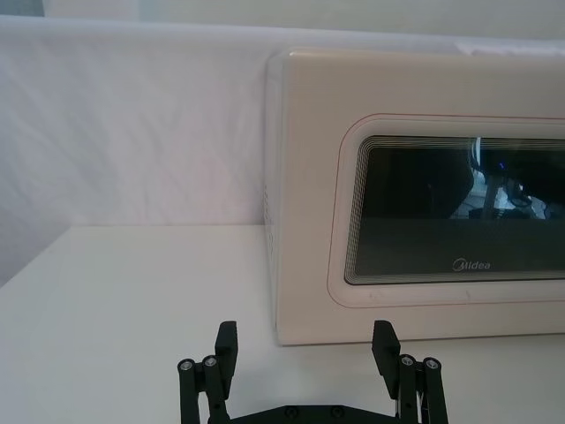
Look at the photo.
**Question:** Report the point-to-point distance between the surface at (390,284) and the surface at (542,347). In mm, please.
**Answer:** About 173mm.

**Question:** Quick one: depth of the surface at (542,347)? In mm, please.
**Answer:** About 328mm.

**Question:** distance camera the surface at (64,302)
In mm, please.
**Answer:** About 372mm.

**Question:** Tell me how far it is between the surface at (64,302) and the surface at (113,71). In mm, please.
**Answer:** About 300mm.

